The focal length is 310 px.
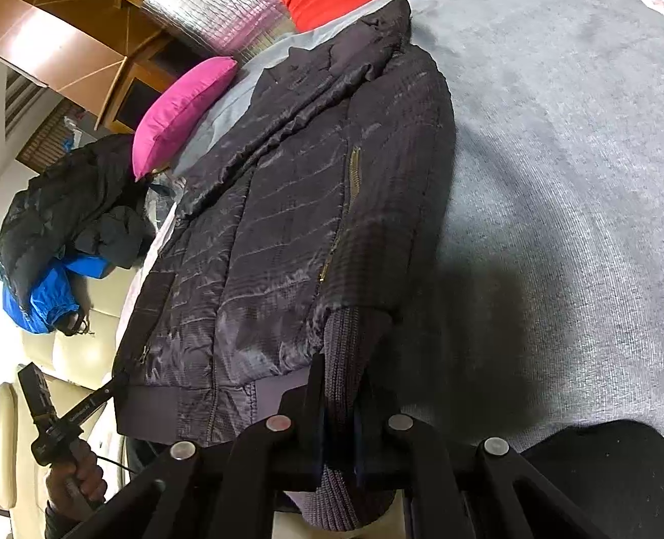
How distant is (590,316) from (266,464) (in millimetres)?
153

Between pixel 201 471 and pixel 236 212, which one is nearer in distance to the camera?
pixel 201 471

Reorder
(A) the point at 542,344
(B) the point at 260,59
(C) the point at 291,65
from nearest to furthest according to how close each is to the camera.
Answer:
(A) the point at 542,344
(C) the point at 291,65
(B) the point at 260,59

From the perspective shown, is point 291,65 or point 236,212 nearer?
point 236,212

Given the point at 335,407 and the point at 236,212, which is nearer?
the point at 335,407

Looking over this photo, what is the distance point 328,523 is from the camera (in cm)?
8.7

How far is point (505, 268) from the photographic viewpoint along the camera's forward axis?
155 millimetres

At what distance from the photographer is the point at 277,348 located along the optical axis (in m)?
0.198

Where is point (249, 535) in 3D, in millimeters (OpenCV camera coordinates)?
(-16, 52, 43)

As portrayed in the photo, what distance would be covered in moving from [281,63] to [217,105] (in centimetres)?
23.6

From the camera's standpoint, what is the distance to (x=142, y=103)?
0.891 metres

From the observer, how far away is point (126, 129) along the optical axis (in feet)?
3.264

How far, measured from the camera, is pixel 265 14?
76.6 cm

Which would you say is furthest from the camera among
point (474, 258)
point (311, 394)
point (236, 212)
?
point (236, 212)

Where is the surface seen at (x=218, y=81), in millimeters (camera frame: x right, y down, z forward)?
(-275, -459, 626)

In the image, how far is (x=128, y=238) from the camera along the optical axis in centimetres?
71.2

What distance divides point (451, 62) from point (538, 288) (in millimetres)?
230

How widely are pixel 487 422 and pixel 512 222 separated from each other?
0.111m

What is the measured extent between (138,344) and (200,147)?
0.537 m

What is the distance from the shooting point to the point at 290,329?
0.654 ft

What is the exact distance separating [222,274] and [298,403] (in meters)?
0.249

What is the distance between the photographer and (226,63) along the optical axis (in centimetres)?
61.3

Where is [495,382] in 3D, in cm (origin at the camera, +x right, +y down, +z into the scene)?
(8.5, 5.8, 13.9)
